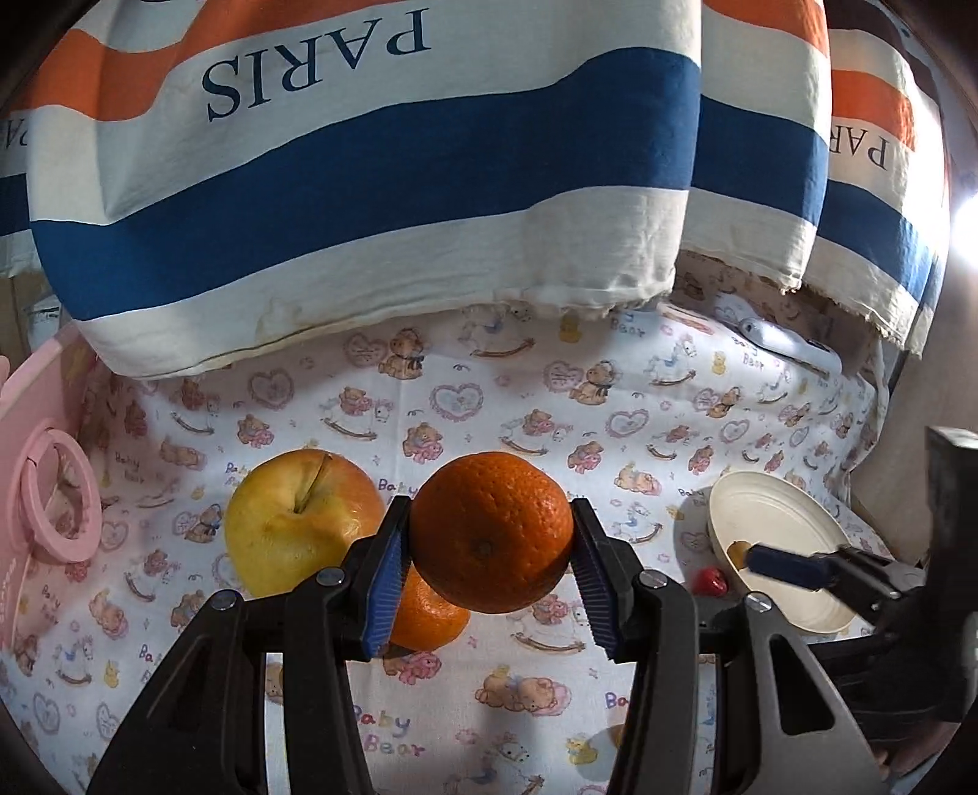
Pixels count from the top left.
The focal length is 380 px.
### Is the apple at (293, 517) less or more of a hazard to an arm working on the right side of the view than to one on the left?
less

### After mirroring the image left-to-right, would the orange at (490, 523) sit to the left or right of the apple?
left

